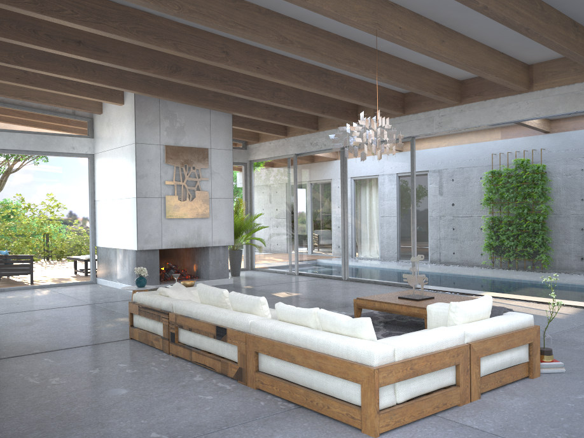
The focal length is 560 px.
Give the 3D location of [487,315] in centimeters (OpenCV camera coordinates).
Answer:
(156, 77, 450)

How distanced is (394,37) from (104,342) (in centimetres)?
471

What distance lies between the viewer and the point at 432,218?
14.9 metres

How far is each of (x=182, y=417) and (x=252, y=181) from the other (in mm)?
10519

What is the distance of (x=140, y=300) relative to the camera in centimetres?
612

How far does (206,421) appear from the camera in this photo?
372 cm

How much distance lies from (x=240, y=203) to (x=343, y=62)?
228 inches

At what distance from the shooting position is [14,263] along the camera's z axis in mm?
10807

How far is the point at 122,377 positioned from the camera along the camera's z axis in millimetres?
4764

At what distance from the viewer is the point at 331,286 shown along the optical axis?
10.7 metres

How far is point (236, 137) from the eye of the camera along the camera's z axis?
13.3 meters

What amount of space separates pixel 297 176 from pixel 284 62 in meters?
4.59

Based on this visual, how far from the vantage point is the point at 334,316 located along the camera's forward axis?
3957mm

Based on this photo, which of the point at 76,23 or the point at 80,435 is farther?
the point at 76,23

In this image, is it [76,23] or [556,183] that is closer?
[76,23]

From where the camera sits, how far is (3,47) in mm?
8204

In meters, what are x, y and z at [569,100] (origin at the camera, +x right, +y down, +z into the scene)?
(3.86, -1.65, 7.86)

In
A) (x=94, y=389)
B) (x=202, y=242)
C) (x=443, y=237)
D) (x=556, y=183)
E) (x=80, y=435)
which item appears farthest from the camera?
(x=443, y=237)

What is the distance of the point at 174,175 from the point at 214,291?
18.4ft

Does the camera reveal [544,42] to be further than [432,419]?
Yes

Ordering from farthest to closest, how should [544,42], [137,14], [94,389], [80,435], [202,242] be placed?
[202,242] > [137,14] > [544,42] > [94,389] > [80,435]

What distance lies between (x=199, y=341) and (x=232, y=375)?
23.6 inches

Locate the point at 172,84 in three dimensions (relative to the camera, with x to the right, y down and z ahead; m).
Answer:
(-2.08, -2.33, 9.87)
